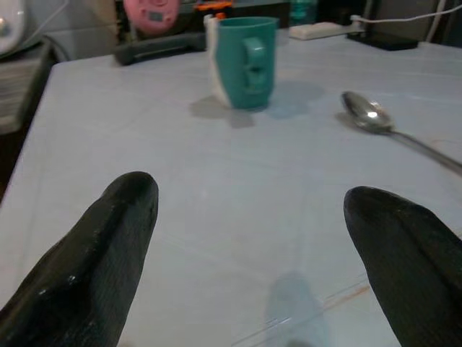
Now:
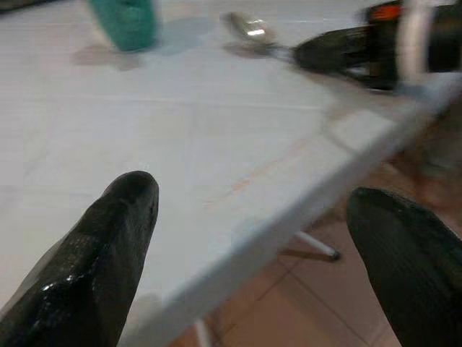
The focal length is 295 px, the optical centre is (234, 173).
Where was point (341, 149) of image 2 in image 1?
out of view
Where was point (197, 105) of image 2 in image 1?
[309, 178]
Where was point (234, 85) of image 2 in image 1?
[349, 163]
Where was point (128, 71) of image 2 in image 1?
[241, 129]
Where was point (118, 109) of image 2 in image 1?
[229, 167]
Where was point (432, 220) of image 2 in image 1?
on the gripper
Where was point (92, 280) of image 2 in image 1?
on the gripper
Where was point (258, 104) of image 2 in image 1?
hidden
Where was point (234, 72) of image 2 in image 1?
[349, 149]
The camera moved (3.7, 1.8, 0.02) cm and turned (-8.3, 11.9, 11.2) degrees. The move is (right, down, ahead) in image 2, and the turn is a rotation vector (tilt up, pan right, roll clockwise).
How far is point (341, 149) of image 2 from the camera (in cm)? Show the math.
Match in image 1: out of view, so can't triangulate
Estimated depth ≈ 18.7 cm
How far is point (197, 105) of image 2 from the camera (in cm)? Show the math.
Match in image 1: (309, 178)
Lens distortion: small
Without the rotation = (309, 178) rotated by (8.3, -11.9, -11.2) degrees = (242, 127)
Disparity in x = 242 − 197 = 45 px
Pixels from centre = 242 − 234 = 8 px
Depth = (focal length × move right − pixels from centre × move ahead) / disparity = (295 × 3.7 − 8 × 0.02) / 45 = (1091.5 − 0.16) / 45 = 1091.34 / 45 = 24.3 cm
